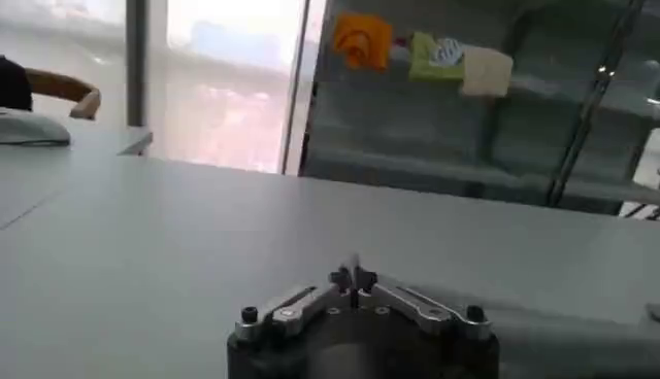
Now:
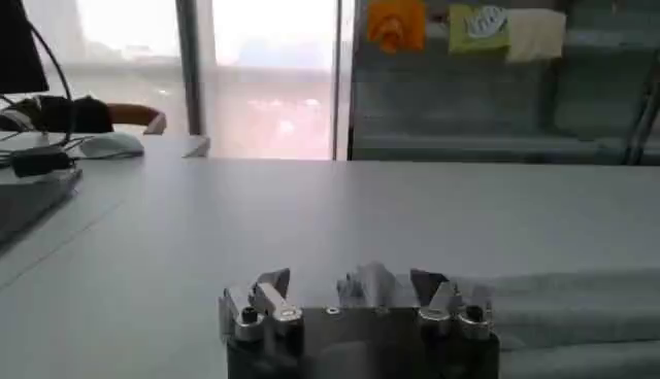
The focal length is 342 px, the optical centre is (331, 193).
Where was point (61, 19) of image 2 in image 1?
out of view
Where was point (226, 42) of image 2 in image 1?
[180, 24]
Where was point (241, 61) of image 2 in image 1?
[195, 47]
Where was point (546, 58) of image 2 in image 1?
[492, 95]
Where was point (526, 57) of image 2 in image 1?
[476, 92]
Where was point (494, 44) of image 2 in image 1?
[450, 75]
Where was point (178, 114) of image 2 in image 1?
[116, 92]
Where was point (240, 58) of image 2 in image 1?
[193, 39]
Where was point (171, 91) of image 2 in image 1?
[108, 61]
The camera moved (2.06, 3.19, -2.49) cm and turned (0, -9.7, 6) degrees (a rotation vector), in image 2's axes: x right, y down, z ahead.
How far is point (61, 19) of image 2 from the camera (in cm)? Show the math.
Same point in image 1: out of view, so can't triangulate
Estimated depth ≈ 151.8 cm
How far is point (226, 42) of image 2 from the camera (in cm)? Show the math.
Same point in image 1: (180, 24)
Lens distortion: small
Without the rotation = (180, 24) rotated by (0, 9.7, -6) degrees = (229, 47)
Shift in y = 47 - 42 = 5 px, too small to triangulate
Estimated depth ≈ 157.0 cm
